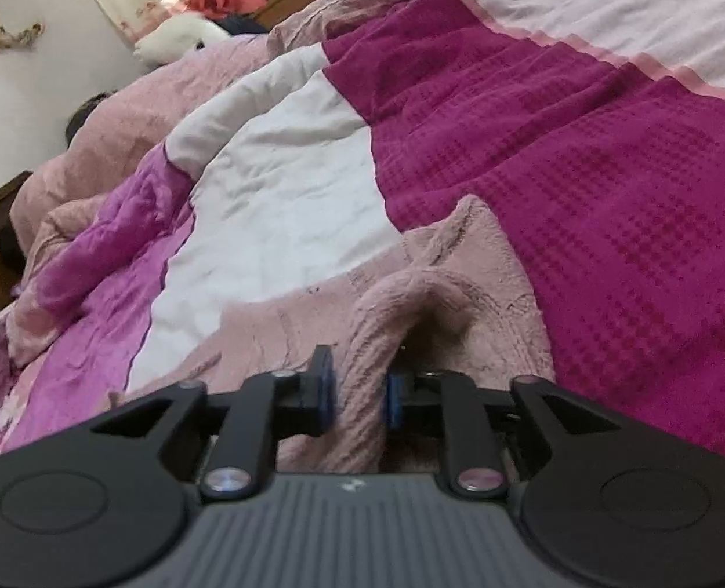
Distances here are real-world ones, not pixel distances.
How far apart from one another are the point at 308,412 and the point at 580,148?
7.23 inches

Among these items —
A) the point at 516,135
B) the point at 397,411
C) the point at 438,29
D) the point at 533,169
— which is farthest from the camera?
the point at 438,29

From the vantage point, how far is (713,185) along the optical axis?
0.129 m

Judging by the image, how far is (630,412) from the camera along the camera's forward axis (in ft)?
0.368

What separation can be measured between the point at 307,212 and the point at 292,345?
15.5cm

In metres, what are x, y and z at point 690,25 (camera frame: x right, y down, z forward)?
(0.219, -0.167, 0.178)

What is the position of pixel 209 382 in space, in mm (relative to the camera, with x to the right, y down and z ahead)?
(-95, 57, 254)

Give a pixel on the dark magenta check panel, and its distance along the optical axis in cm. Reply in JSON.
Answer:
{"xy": [609, 183], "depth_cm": 17.0}

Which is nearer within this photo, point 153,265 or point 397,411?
point 397,411

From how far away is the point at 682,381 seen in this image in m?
0.104

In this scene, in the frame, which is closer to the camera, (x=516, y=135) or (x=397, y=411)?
(x=397, y=411)

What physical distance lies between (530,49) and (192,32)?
219.4 centimetres

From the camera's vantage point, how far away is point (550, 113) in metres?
0.223

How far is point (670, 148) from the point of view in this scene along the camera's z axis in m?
0.155

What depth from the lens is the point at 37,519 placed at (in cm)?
4.0

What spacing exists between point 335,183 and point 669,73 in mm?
281

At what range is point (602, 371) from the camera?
12.5 centimetres

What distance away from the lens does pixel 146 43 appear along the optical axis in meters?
1.951
